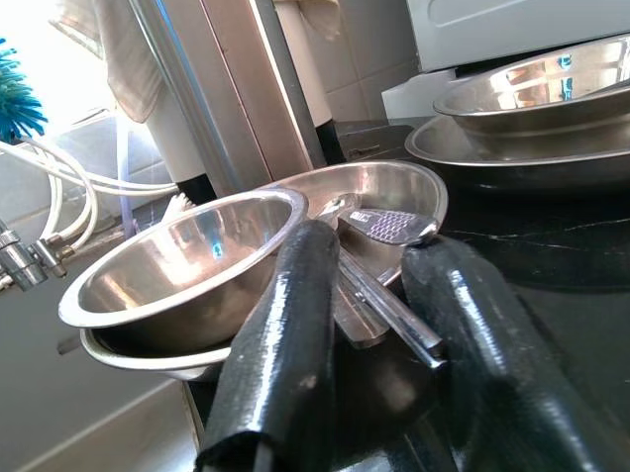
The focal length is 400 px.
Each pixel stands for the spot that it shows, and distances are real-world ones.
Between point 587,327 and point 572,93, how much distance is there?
0.185m

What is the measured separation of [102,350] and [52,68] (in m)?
0.528

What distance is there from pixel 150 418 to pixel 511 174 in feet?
1.660

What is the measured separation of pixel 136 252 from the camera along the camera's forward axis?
0.223 meters

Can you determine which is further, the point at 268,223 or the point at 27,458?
the point at 27,458

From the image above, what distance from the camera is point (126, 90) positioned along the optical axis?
0.378 meters

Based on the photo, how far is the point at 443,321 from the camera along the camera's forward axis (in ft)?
0.230

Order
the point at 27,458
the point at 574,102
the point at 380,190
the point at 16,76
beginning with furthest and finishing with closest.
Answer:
the point at 27,458 → the point at 16,76 → the point at 380,190 → the point at 574,102

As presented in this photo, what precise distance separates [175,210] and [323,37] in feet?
0.896

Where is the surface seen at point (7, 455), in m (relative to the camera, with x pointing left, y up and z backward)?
(0.364, -0.260, -0.483)

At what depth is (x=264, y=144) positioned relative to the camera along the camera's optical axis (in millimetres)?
339

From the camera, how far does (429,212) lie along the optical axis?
0.585 ft

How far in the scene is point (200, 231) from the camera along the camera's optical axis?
0.764 feet

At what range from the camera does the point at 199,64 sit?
31.2 centimetres

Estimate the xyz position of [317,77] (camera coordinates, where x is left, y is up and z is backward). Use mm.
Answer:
(-3, 187, -467)

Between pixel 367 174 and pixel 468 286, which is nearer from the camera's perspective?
pixel 468 286

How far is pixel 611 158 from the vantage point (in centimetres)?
16.7

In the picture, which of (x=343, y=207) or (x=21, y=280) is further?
(x=21, y=280)

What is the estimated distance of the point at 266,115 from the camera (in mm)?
333

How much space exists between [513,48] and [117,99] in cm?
39.7

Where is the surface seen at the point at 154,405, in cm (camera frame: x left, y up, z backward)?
(20.9, -22.0, -52.4)

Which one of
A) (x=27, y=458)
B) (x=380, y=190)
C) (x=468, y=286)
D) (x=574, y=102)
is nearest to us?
(x=468, y=286)

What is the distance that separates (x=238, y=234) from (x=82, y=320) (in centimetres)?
9.2
